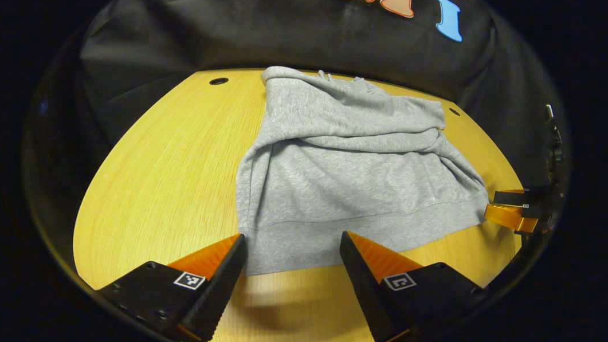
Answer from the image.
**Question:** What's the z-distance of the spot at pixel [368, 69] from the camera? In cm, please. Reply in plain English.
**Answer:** It's roughly 49.8 cm from the lens.

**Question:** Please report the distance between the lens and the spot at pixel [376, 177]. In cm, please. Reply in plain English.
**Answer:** It's 22.9 cm away.

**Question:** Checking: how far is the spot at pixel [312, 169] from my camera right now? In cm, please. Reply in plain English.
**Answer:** About 21.9 cm.

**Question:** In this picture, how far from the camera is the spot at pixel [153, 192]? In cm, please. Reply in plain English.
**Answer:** About 17.2 cm.

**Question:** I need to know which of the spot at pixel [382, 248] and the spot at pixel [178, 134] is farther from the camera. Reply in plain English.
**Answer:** The spot at pixel [178, 134].

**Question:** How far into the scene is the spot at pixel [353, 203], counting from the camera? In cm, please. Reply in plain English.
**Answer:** The spot at pixel [353, 203] sits about 19.7 cm away.

